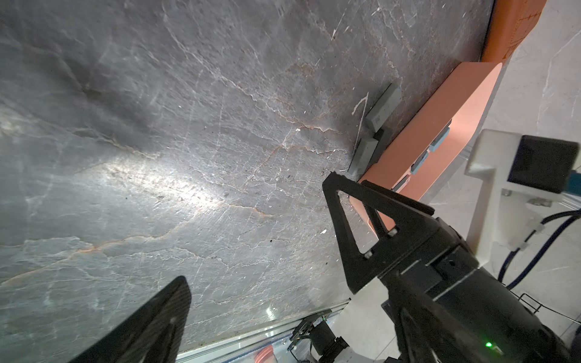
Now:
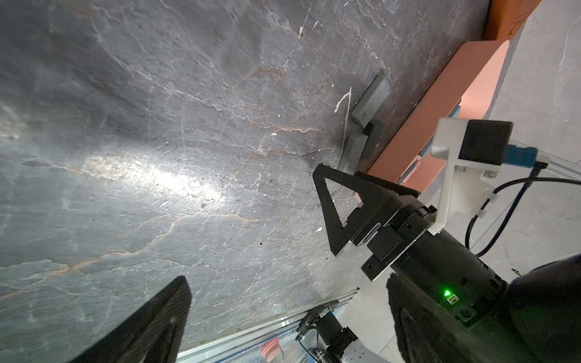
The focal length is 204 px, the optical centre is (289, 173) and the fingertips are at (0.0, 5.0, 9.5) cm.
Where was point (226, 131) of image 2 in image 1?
[257, 121]
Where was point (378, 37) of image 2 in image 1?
[395, 47]
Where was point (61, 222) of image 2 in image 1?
[96, 198]
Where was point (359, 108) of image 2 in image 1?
[373, 113]
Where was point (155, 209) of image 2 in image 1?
[183, 194]
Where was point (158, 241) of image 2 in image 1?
[180, 228]
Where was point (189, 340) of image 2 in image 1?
[190, 340]
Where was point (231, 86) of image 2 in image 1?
[269, 78]
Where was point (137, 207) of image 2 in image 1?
[167, 190]
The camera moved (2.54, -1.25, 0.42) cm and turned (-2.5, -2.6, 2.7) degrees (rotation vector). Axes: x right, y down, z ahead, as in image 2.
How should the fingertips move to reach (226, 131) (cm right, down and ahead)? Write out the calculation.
Match in image 1: (257, 121)
Lens distortion: small
With the camera's turn undone = (257, 121) rotated by (2.5, 2.6, -2.7) degrees = (263, 113)
Shift in x = 263 − 226 = 37 px
Pixels from centre = 263 − 289 = -26 px
Depth = (focal length × move right − pixels from centre × move ahead) ÷ shift = (204 × 2.54 − (-26) × 0.42) ÷ 37 = (518.16 − (-10.92)) ÷ 37 = 529.08 ÷ 37 = 14.3 cm
Right of the camera ≈ -4.5 cm
Down from the camera ≈ -2.8 cm
Offset = (right, down, depth) − fingertips = (-4.5, -2.8, 14.3) − (0.0, 5.0, 9.5) = (-4.5, -7.8, 4.8) cm
Between the fingers? no
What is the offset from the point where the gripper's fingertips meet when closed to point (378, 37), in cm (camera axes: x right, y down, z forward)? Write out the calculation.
Match in image 1: (395, 47)
Lens distortion: small
With the camera's turn undone = (395, 47) rotated by (2.5, 2.6, -2.7) degrees = (404, 26)
Shift in x = 404 − 378 = 26 px
Pixels from centre = 404 − 289 = 115 px
Depth = (focal length × move right − pixels from centre × move ahead) ÷ shift = (204 × 2.54 − 115 × 0.42) ÷ 26 = (518.16 − 48.3) ÷ 26 = 469.86 ÷ 26 = 18.1 cm
Right of the camera ≈ 7.9 cm
Down from the camera ≈ -11.4 cm
Offset = (right, down, depth) − fingertips = (7.9, -11.4, 18.1) − (0.0, 5.0, 9.5) = (7.9, -16.4, 8.6) cm
Between the fingers? no
